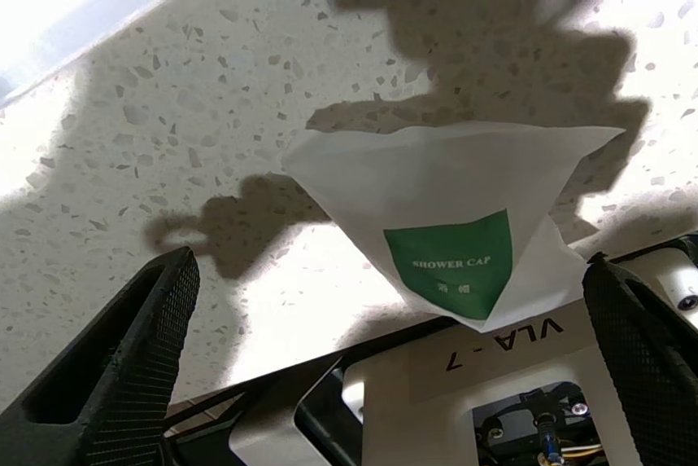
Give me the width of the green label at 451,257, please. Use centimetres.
about 2.7cm
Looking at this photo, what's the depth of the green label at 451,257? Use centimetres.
about 12.3cm
